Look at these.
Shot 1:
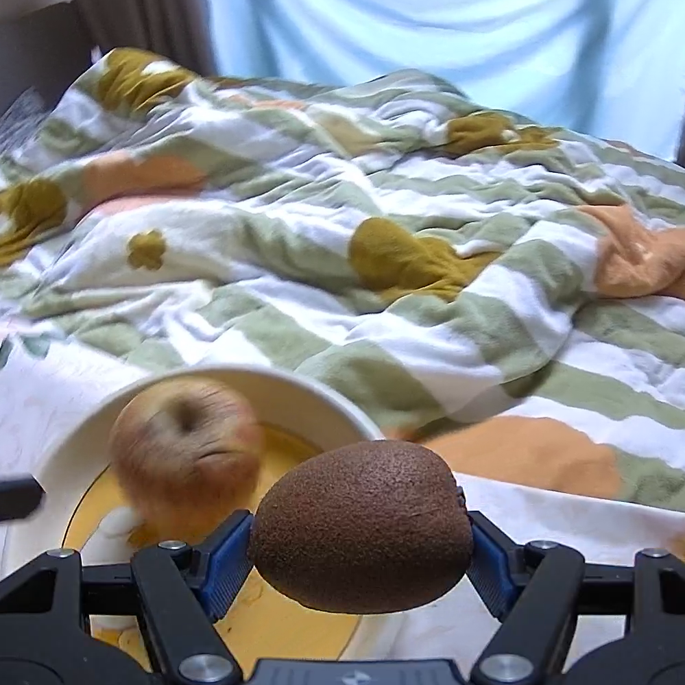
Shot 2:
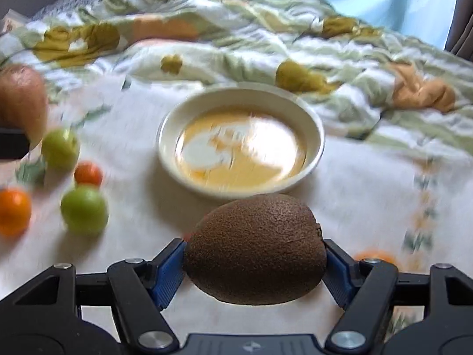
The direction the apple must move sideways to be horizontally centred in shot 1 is right.
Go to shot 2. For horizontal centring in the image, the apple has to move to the right.
